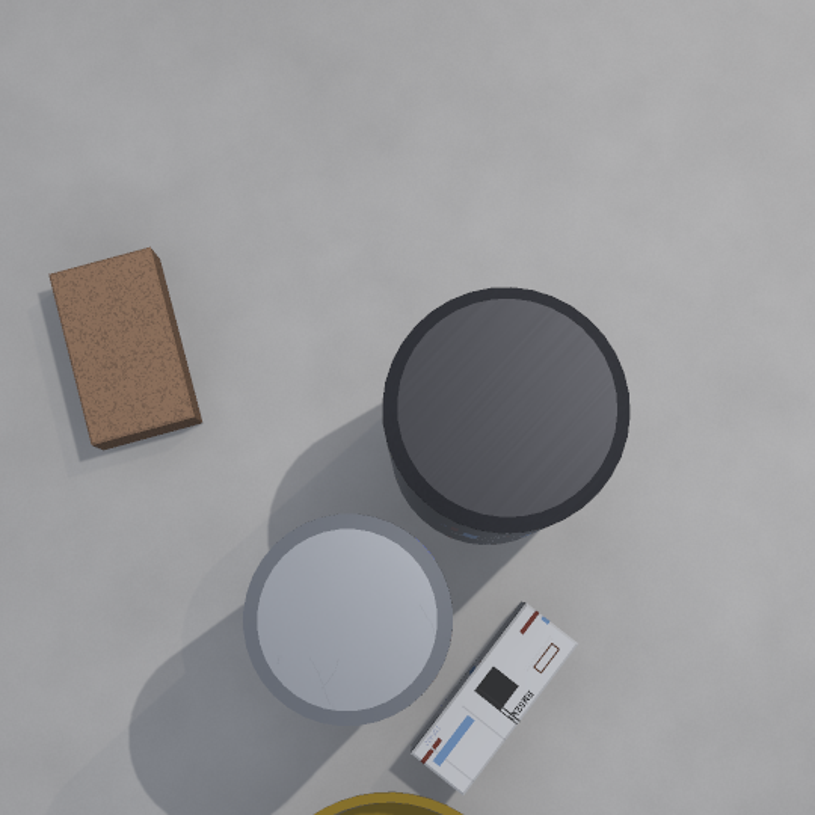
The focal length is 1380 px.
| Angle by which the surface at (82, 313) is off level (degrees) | 0 |
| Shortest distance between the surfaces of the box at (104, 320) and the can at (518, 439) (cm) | 6.7 |
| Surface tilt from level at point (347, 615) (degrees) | 0 |
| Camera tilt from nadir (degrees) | 7 |
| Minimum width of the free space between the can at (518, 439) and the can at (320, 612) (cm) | 0.9 |
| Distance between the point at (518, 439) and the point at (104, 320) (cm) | 17.6 |
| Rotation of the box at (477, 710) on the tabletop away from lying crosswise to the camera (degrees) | 52 |
